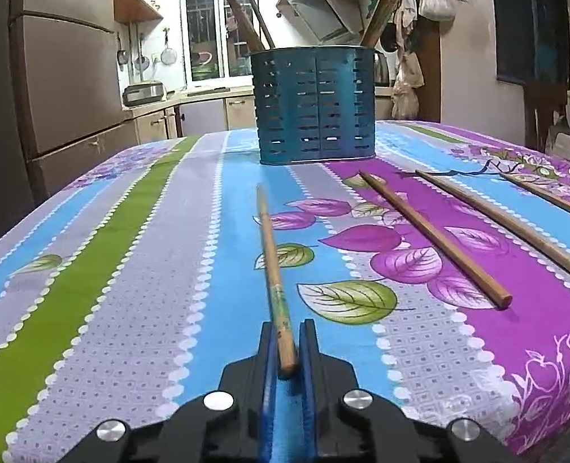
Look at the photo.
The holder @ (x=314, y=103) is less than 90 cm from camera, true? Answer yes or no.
Yes.

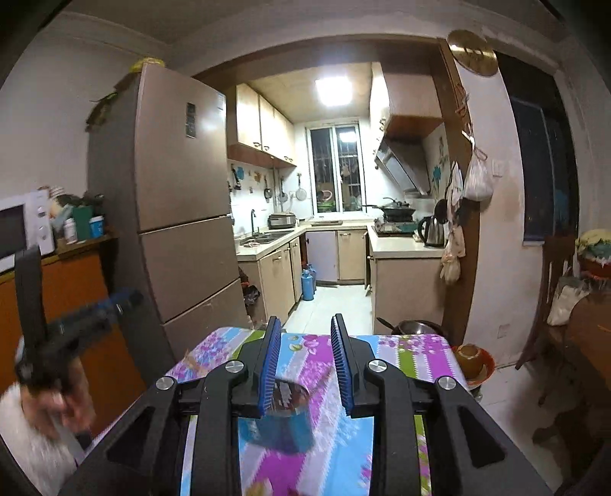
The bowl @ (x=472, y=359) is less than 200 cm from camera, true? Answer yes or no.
Yes.

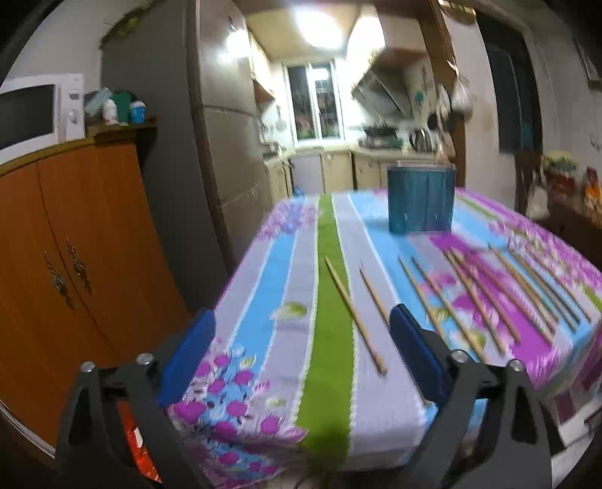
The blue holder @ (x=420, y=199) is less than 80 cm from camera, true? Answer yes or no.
Yes.

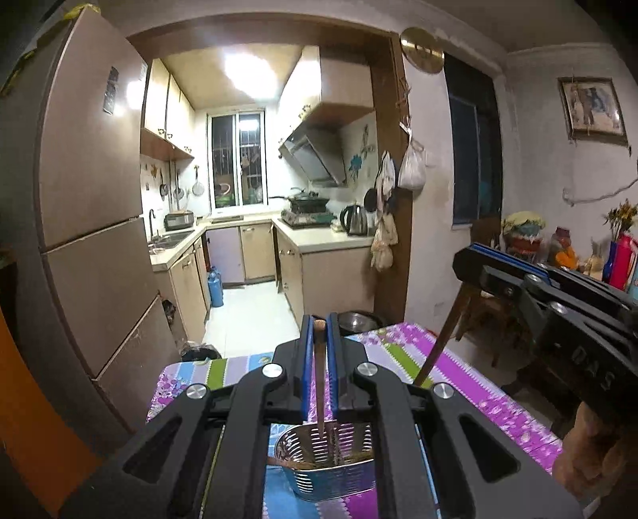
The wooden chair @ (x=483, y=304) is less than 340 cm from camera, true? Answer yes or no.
Yes.

